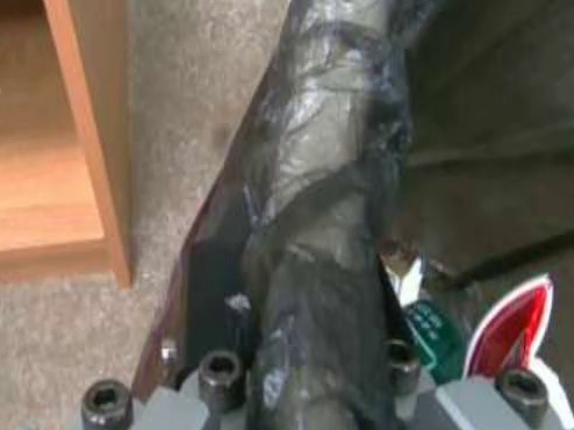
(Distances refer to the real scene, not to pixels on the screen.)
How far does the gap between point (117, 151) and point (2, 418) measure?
0.621 feet

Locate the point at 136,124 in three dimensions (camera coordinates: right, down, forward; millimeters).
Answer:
(-152, -68, 563)

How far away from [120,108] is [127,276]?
4.35 inches

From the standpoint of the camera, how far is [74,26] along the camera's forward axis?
304 mm

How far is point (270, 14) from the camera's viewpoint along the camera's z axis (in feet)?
2.115

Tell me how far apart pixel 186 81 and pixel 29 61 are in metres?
0.162

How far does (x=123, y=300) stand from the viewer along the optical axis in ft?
1.595

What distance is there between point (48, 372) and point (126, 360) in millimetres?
66

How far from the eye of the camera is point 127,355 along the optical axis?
467 mm

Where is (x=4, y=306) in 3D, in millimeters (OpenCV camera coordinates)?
(-249, 61, 469)

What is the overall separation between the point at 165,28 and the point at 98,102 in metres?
0.275

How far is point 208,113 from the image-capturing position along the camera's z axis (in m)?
0.578

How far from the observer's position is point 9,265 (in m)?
0.463

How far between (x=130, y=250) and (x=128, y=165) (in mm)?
60

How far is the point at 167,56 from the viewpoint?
603mm

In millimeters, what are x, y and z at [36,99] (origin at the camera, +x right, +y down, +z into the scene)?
(-221, -77, 479)

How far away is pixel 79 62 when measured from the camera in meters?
0.318

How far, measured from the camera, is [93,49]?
0.363m
